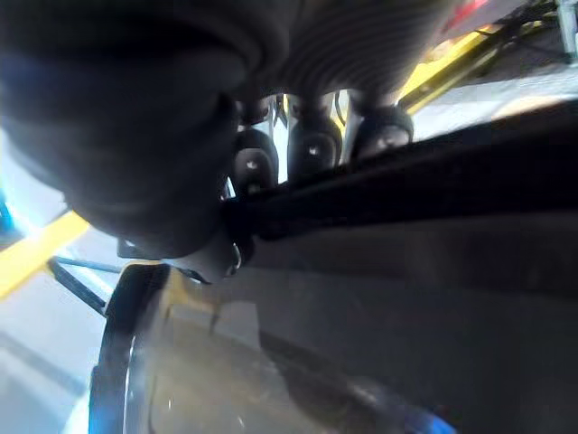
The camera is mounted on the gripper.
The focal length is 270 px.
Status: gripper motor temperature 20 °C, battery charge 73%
Depth to the surface at (x=290, y=163), please. Answer in a sentence. Answer: In this image, the depth of the surface at (x=290, y=163) is roughly 10.9cm.
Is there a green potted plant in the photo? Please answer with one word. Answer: No
Need depth of the surface at (x=428, y=42) from the camera. Answer in a sentence. Answer: Along the camera's viewing axis, the surface at (x=428, y=42) is 6.7cm out.
Camera distance of the housing seen at (x=434, y=271)? Answer in a sentence. Answer: From where the picture was taken, the housing seen at (x=434, y=271) is about 7.8cm away.
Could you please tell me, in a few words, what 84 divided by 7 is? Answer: It is 12.
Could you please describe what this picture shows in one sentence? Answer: A blurry close-up shows black robotic gripper fingers at the edge of a dark, glossy object, with yellow bars and a bright, pale surface in the background.
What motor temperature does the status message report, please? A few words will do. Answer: 20 °C
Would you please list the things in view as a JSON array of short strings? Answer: ["black gripper fingers", "dark object with a glossy surface", "yellow bars", "pale background surface"]
